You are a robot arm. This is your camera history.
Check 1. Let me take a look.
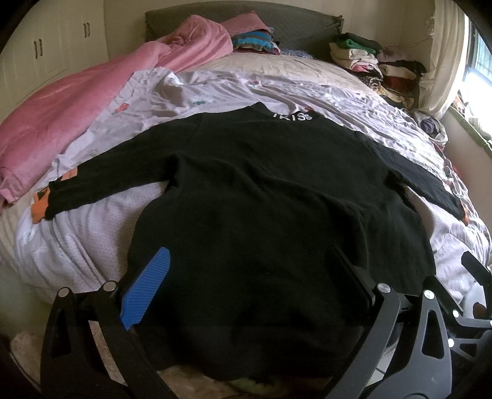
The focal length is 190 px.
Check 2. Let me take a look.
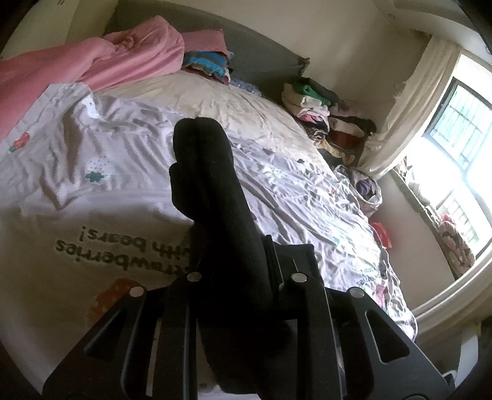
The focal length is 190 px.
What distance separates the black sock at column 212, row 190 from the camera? 9.0 cm.
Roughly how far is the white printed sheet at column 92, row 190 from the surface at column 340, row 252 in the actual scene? 55.0 cm.
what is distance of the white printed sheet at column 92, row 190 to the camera 22.6 cm.
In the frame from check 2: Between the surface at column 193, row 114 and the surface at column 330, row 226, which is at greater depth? The surface at column 193, row 114.
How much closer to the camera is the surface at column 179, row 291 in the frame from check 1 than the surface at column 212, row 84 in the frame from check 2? 101.7 cm.
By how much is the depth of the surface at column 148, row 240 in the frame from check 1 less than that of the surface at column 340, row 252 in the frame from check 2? 27.1 cm.
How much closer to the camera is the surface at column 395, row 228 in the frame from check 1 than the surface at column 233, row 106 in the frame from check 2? 78.0 cm.
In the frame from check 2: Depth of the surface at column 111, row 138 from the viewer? 31.3 cm.
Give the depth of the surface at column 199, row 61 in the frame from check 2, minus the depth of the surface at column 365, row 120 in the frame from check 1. 67.1 cm.
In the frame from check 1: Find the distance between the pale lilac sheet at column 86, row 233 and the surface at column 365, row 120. 70.0 cm.
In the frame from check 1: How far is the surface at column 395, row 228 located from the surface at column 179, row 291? 28.4 cm.
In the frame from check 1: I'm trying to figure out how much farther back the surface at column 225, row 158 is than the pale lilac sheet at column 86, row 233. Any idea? 10.5 cm.
